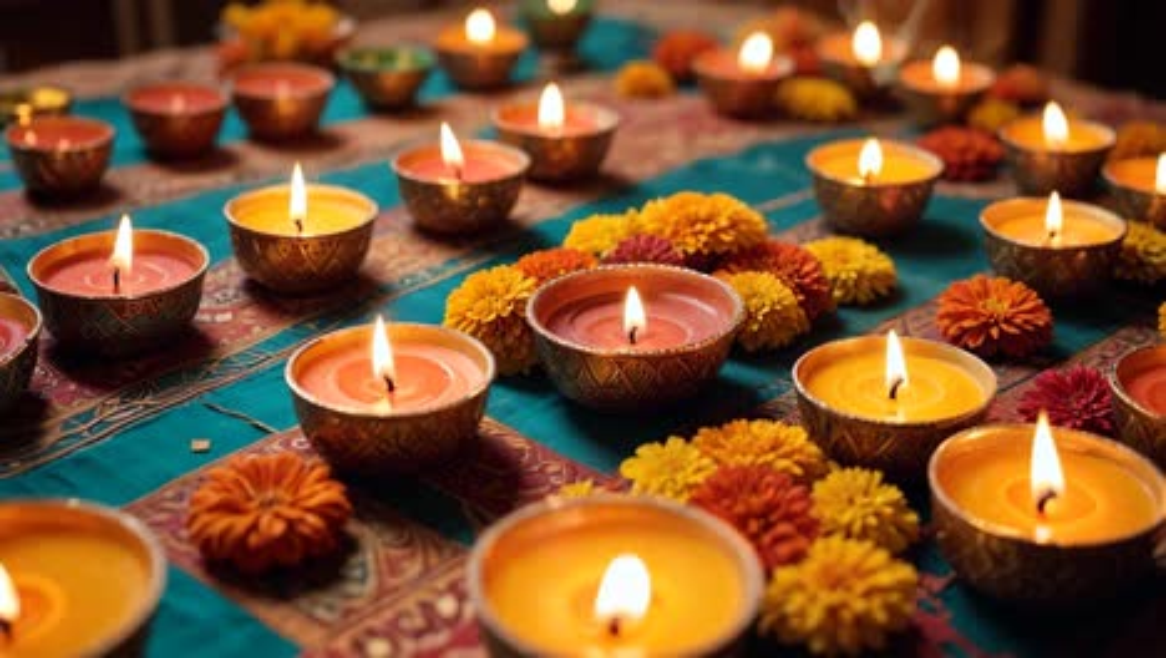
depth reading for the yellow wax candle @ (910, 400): 30.5 inches
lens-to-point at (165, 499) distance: 29.2 inches
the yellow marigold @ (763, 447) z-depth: 28.8 inches
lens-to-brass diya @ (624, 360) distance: 30.3 inches
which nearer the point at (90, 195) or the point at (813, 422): the point at (813, 422)
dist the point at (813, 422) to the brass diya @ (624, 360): 2.9 inches
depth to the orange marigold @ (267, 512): 27.4 inches
